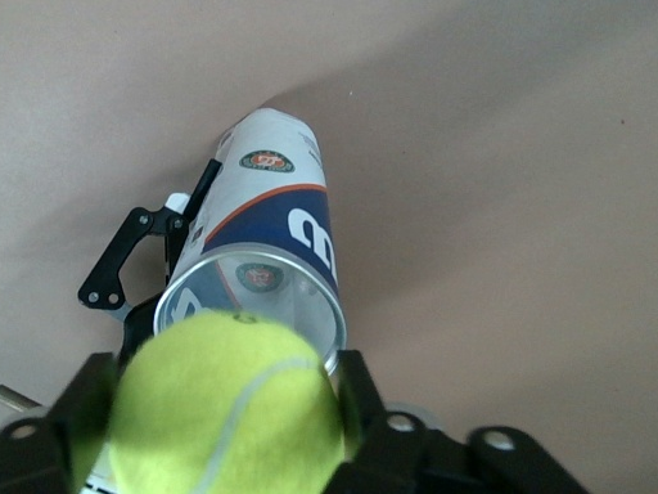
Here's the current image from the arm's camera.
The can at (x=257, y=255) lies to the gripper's right.
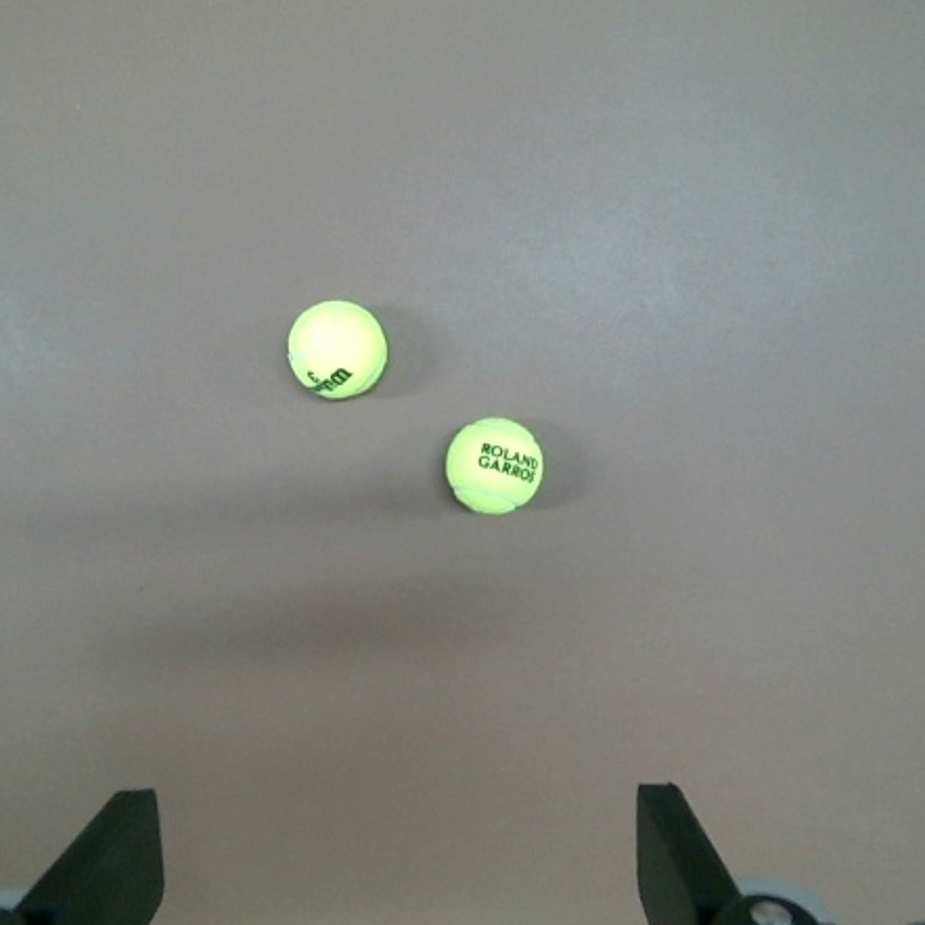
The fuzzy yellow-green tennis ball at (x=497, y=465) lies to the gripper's right.
